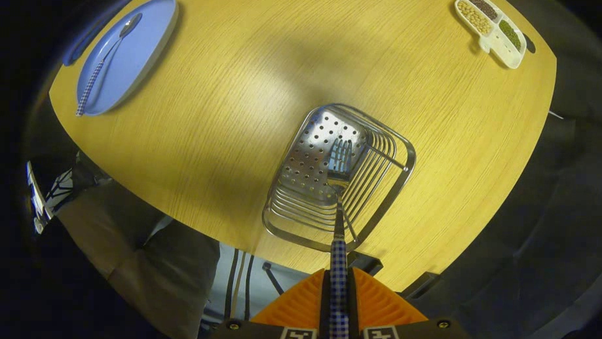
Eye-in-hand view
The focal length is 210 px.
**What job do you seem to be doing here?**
Moving a utensil at a wire rack

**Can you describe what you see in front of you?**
An orange gripper holds a fork with a checkered handle over a metal wire rack on a wooden table, with a blue plate holding a utensil and a white divided dish near the far edge.

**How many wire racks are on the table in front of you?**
Just one

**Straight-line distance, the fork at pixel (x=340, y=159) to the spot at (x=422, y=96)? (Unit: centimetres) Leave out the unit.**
12.3

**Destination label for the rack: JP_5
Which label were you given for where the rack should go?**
The rack should go to JP_5.

